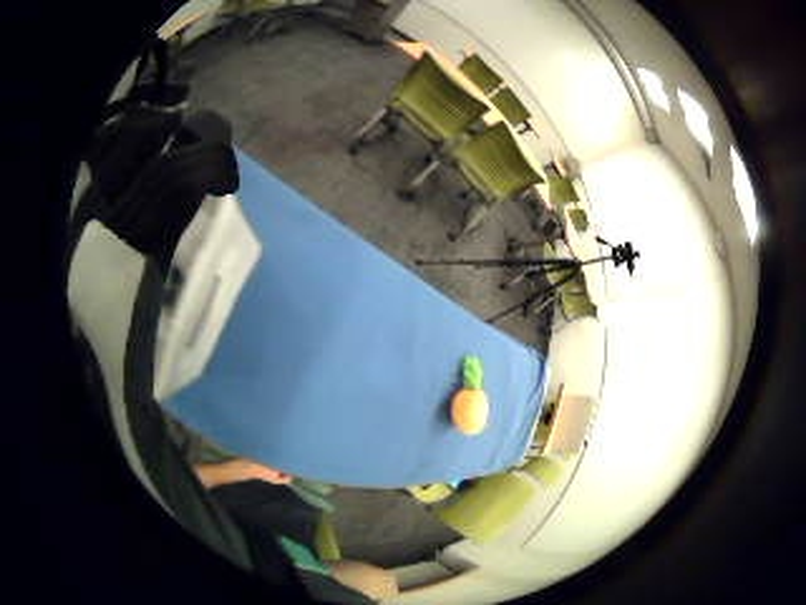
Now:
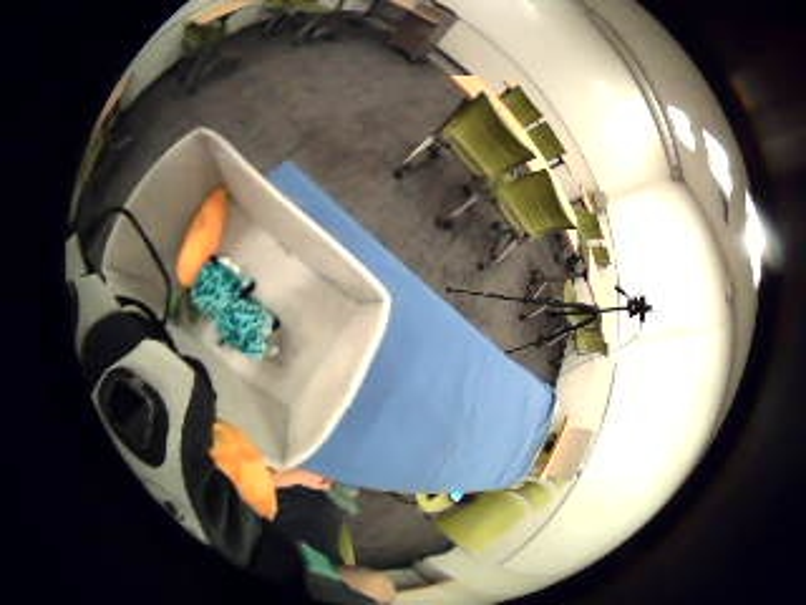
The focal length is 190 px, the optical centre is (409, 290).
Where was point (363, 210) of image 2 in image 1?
[318, 189]
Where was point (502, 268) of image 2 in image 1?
[475, 237]
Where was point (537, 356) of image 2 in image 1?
[525, 326]
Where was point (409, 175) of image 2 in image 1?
[365, 150]
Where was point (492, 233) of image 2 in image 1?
[461, 202]
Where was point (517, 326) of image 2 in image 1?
[497, 295]
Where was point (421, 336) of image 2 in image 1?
[345, 285]
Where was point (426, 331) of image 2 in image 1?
[352, 279]
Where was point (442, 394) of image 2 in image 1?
[385, 359]
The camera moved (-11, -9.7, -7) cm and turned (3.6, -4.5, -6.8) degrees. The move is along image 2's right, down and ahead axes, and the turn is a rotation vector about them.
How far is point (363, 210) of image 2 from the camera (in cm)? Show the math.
Match in image 1: (318, 189)
Lens distortion: too large to triangulate
Estimated depth ≈ 118.0 cm
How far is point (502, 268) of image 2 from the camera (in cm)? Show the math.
Match in image 1: (475, 237)
Lens distortion: small
With the camera's turn undone = (475, 237) rotated by (-3.6, 4.5, 6.8) degrees = (496, 257)
Parallax in y = 257 − 268 = -11 px
Pixels from centre = 257 − 290 = -33 px
Depth = (focal length × move down − pixels from centre × move ahead) / parallax = (190 × (-9.7) − (-33) × (-7)) / (-11) = (-1843 − 231) / (-11) = -2074 / (-11) = 188.5 cm
